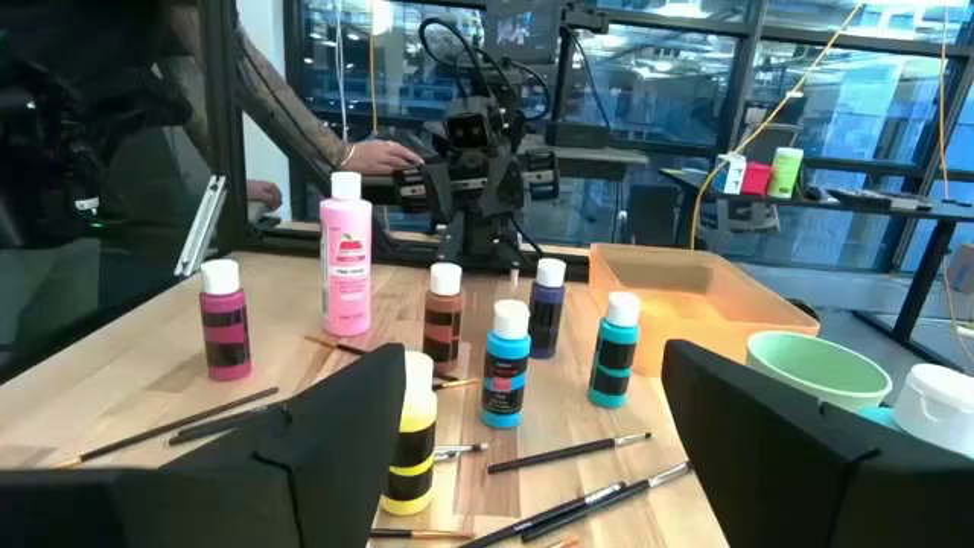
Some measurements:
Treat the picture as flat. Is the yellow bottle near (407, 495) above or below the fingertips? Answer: below
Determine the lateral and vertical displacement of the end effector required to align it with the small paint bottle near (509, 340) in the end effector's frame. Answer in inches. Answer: left 0.1 in; down 4.6 in
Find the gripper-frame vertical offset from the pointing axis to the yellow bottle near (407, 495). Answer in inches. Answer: down 6.9 in
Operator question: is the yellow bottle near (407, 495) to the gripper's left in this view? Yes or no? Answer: yes
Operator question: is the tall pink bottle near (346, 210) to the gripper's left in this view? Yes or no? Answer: yes
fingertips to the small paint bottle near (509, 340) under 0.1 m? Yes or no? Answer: no
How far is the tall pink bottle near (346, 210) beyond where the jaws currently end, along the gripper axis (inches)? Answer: about 14.2 in
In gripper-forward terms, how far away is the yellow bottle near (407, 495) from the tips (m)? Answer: about 0.135 m
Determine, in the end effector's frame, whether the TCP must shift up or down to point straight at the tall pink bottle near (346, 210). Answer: down
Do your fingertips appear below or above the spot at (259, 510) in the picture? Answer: above
